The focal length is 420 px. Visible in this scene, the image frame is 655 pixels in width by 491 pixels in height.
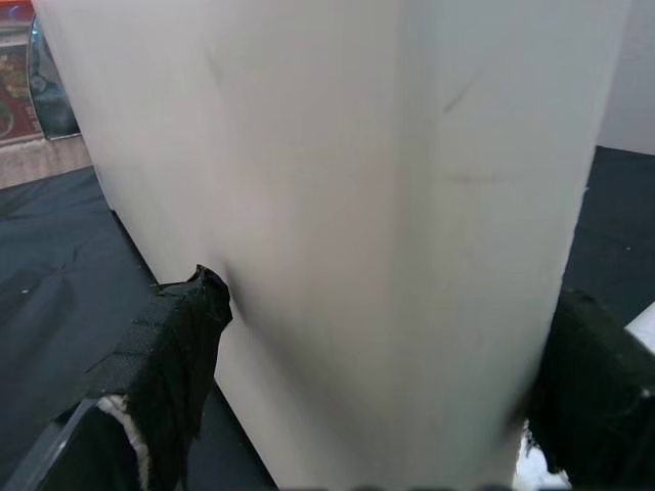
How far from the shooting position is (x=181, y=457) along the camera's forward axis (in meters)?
0.072

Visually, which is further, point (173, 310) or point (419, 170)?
point (173, 310)

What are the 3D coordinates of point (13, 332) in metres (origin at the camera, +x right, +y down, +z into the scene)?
(-0.220, 0.060, 0.288)

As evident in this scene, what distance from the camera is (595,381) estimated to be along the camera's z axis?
0.065m

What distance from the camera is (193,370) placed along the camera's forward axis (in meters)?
0.078

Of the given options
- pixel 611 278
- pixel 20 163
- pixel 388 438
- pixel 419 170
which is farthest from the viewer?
pixel 20 163

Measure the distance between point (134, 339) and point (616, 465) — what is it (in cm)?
7.7

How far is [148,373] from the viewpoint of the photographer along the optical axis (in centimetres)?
6.2

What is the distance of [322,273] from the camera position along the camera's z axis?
64mm

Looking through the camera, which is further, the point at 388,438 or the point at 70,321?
the point at 70,321

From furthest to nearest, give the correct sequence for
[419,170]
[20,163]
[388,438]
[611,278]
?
[20,163] > [611,278] > [388,438] > [419,170]

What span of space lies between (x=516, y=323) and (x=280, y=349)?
49 millimetres

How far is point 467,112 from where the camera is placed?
4.5 cm

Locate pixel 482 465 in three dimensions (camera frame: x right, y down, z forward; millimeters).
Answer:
(27, 39, 73)

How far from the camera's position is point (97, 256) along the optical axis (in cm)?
37.3

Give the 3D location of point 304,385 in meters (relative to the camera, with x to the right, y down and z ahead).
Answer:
(-0.005, 0.029, 0.086)

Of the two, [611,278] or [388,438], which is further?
[611,278]

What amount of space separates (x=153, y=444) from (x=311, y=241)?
0.039 m

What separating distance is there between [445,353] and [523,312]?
15mm

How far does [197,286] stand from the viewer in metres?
0.090

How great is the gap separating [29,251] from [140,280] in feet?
0.515

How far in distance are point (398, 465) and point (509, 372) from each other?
2.4 centimetres

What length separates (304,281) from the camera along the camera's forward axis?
2.73 inches
